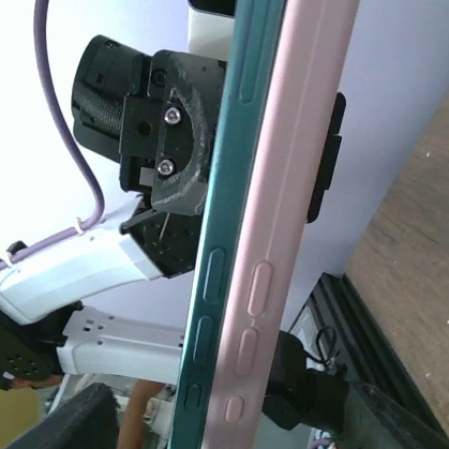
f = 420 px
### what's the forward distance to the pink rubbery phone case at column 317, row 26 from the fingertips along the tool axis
1.1 centimeters

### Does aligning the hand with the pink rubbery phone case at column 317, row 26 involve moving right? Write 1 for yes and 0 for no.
1

